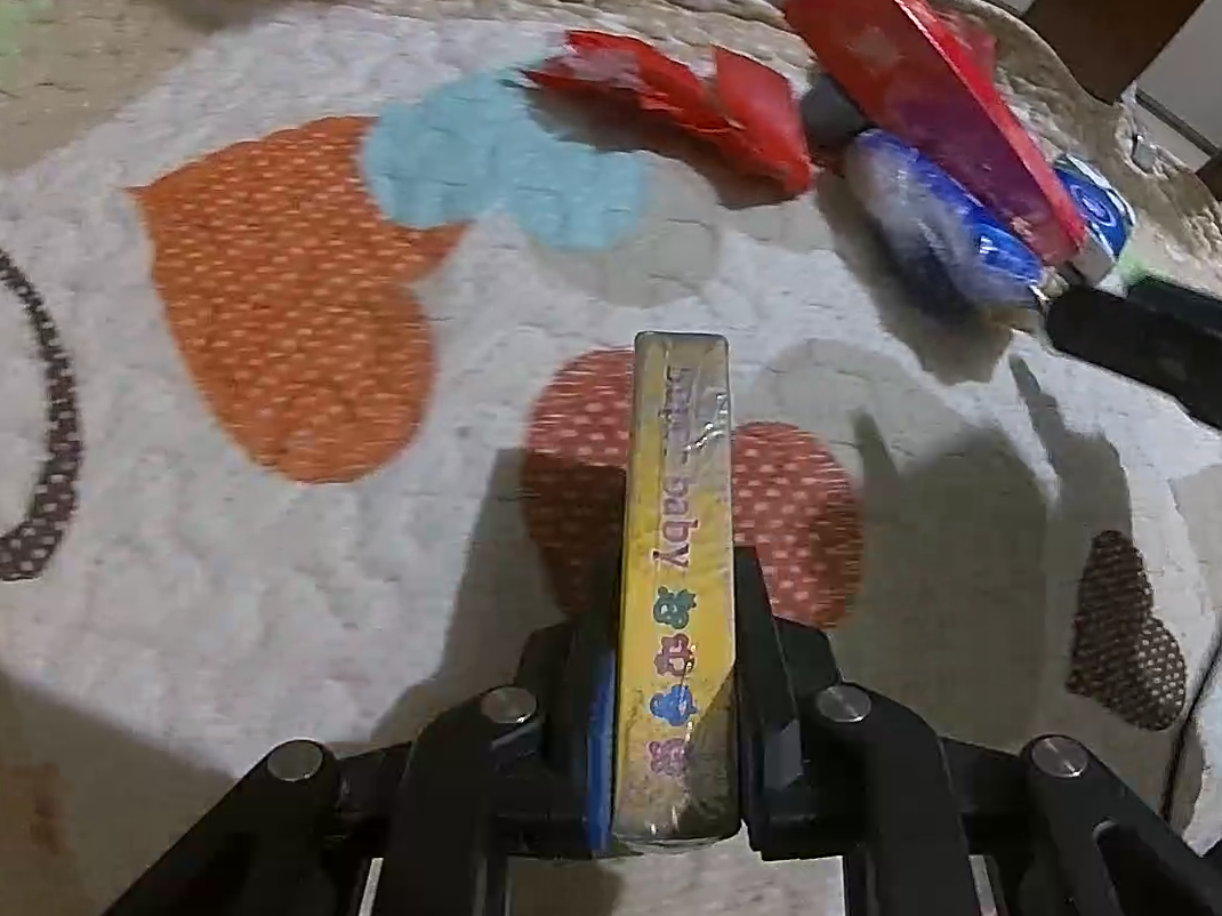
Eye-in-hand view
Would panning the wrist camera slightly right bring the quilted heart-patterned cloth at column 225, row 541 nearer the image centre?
No.

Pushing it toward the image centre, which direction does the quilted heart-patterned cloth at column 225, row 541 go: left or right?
Right.

